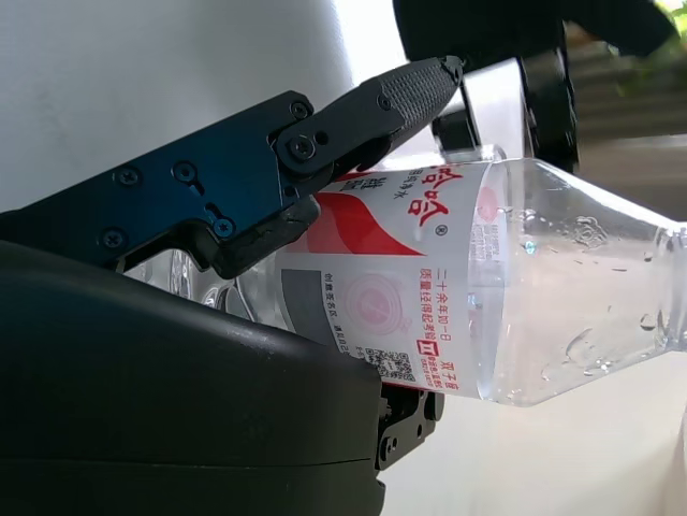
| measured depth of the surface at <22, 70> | 11.2 centimetres |
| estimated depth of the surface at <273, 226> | 8.3 centimetres |
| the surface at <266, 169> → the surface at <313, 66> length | 16.0 centimetres |
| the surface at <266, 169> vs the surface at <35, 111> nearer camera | the surface at <266, 169> |
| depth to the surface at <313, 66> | 21.7 centimetres |
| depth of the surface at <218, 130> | 7.8 centimetres |
